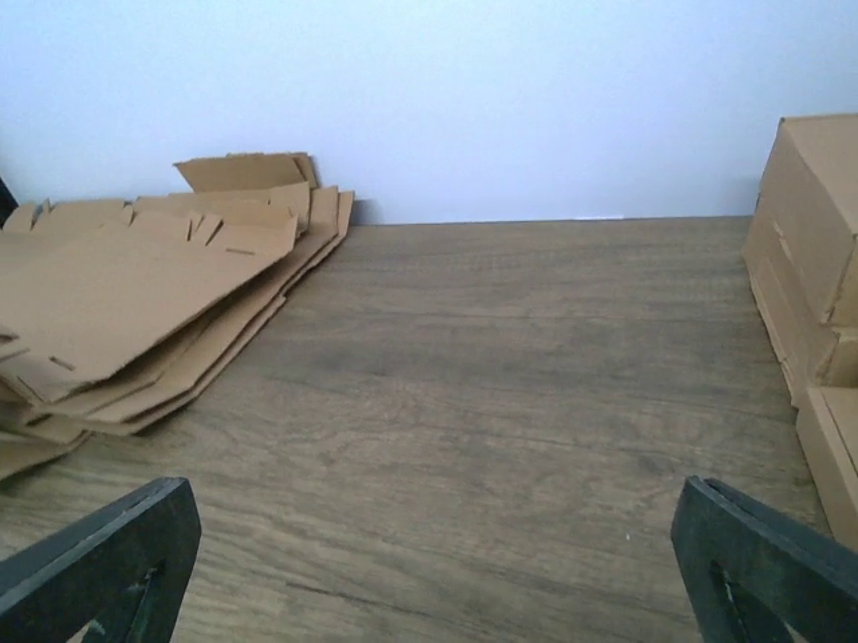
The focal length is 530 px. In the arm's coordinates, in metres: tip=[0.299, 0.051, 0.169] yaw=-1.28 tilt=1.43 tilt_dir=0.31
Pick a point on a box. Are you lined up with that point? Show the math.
Box: pixel (809, 190)
Going straight down, the gripper lands: below the image
Offset right in the image ≈ 0.213 m
Offset up in the image ≈ 0.236 m
Image right, in the arm's axes = (cos(yaw), sin(yaw)) = (cos(-1.28), sin(-1.28)) = (0.287, -0.958)
Image up, in the arm's axes = (-sin(yaw), cos(yaw)) = (0.958, 0.287)
Move = offset right * image right + offset up * image up = 0.213 * (0.287, -0.958) + 0.236 * (0.958, 0.287) = (0.287, -0.136) m
New position = tip + move = (0.299, 0.051) + (0.287, -0.136) = (0.586, -0.085) m
Distance to move = sqrt(0.287^2 + (-0.136)^2) = 0.318 m
Lined up (within 0.02 m)? 0.318 >= 0.02, so no
